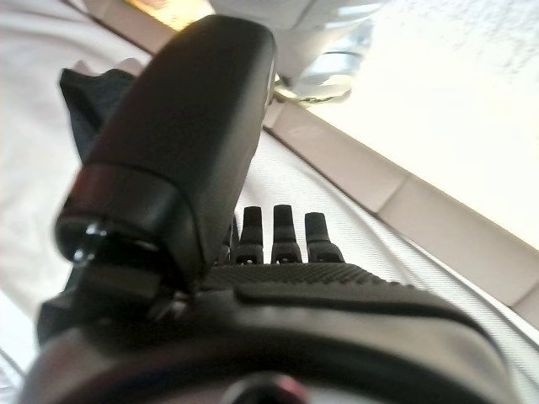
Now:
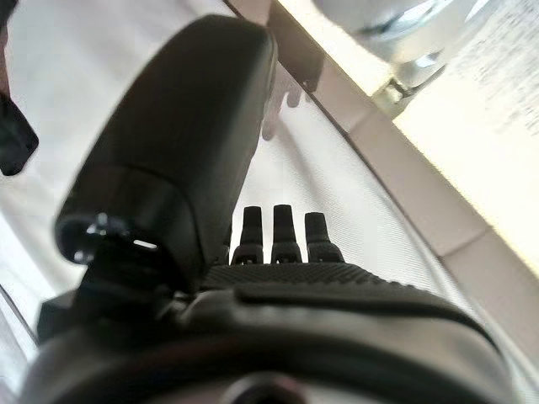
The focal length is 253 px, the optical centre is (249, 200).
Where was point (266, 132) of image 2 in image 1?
hidden
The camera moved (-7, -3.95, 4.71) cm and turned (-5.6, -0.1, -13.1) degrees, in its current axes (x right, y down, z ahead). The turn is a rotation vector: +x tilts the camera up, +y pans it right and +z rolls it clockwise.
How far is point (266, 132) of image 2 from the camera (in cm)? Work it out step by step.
Match in image 1: hidden, so can't triangulate
Depth by eye ≈ 38.9 cm
